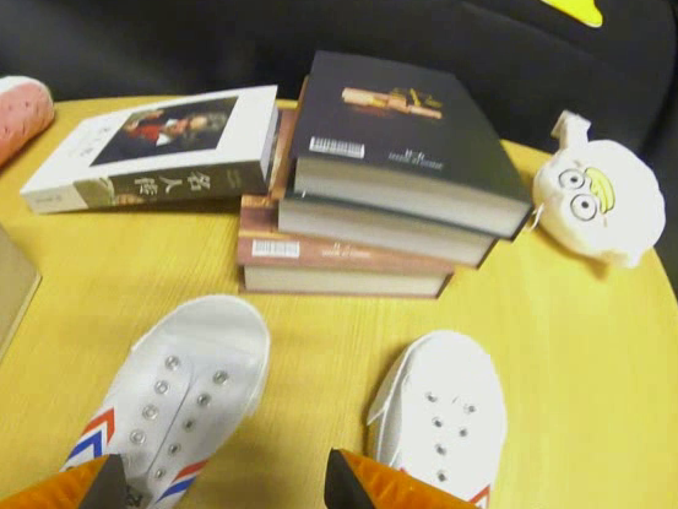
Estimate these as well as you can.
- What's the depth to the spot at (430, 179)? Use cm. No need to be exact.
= 25
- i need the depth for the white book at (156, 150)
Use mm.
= 338
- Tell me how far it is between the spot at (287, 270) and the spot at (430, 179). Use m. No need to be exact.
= 0.13
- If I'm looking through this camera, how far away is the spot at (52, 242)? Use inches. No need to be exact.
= 13
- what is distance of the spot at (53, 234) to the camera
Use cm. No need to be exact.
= 33
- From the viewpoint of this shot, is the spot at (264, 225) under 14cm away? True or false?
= false
